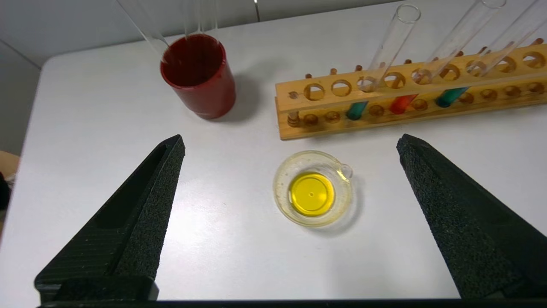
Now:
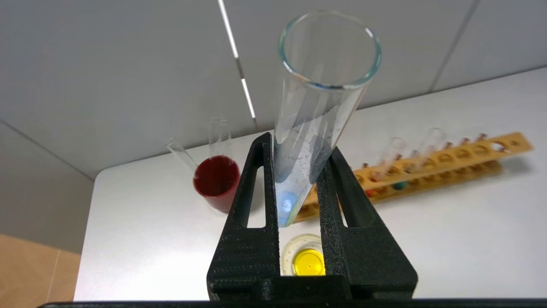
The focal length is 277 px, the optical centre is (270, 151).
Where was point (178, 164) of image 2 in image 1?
[151, 55]
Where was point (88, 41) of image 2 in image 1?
out of view
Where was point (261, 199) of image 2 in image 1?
[253, 107]
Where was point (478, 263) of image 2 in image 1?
[541, 209]
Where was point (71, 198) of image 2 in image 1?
[22, 95]
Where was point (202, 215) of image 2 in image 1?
[177, 121]
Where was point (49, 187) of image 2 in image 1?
out of view
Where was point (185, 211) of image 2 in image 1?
[155, 114]
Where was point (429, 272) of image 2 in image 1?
hidden
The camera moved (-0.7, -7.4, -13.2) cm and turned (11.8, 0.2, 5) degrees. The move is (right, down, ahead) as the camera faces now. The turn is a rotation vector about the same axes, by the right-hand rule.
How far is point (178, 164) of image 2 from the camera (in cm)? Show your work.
In image 1: (151, 55)
Lens distortion: small
Without the rotation = (151, 55) rotated by (-11.8, -0.2, -5) degrees = (150, 125)
Shift in y = 125 - 164 = -39 px
Pixels from centre = 125 - 151 = -26 px
Depth = (focal length · move down - pixels from centre · move ahead) / shift = (277 · (-7.4) - (-26) · (-13.2)) / (-39) = (-2049.8 - 343.2) / (-39) = -2393 / (-39) = 61.4 cm
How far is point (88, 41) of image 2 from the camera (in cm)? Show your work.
In image 1: out of view, so can't triangulate
Depth by eye ≈ 39.2 cm
